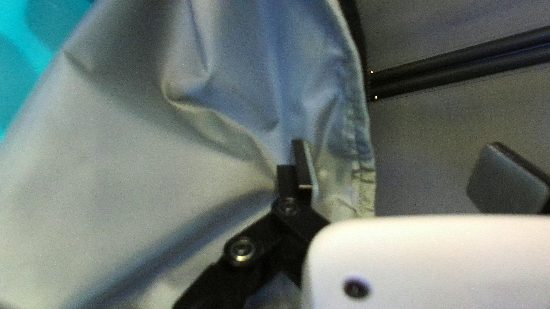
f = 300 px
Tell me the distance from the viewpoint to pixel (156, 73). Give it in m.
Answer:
It's about 0.155 m away.
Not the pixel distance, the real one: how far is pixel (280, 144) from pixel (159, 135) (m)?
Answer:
I get 0.063 m.
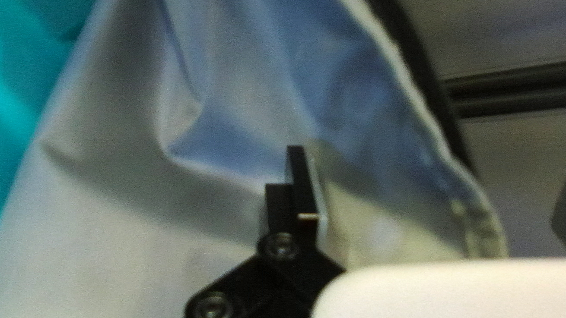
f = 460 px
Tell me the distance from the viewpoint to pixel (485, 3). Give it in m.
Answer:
It's about 0.513 m away.
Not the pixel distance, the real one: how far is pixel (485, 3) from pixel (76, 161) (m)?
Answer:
I get 0.497 m.
